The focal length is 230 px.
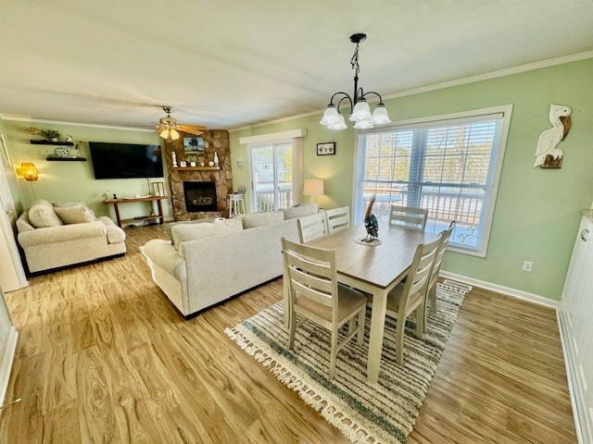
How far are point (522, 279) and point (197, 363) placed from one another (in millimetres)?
3298

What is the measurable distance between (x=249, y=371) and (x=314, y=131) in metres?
3.68

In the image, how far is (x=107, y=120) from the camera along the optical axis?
15.1ft

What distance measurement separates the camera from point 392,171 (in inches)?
130

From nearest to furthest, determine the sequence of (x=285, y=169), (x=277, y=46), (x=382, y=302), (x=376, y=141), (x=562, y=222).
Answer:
(x=382, y=302) → (x=277, y=46) → (x=562, y=222) → (x=376, y=141) → (x=285, y=169)

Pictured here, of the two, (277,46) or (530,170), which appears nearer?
(277,46)

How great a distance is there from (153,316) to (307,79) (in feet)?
9.77

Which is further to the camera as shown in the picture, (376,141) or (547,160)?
(376,141)

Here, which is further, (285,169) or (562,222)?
(285,169)

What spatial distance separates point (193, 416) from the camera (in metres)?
1.35

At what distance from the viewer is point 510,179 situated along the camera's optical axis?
2.44 meters

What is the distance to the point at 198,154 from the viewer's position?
587 cm

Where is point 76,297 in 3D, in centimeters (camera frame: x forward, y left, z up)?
(260, 248, -85)

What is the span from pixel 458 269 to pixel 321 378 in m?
2.33

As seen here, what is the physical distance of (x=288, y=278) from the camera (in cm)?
167

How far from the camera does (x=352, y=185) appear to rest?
3729mm

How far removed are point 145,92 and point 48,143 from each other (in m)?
3.38

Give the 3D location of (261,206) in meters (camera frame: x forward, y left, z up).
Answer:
(5.77, 0.87, 0.38)

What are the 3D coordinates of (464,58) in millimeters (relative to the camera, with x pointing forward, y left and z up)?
(2102, -1533, 1491)

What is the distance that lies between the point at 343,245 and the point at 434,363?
1069 millimetres

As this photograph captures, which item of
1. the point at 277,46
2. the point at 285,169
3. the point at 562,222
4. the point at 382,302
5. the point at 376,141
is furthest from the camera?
the point at 285,169

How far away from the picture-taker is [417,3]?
1394 millimetres

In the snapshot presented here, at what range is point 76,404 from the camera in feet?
4.63
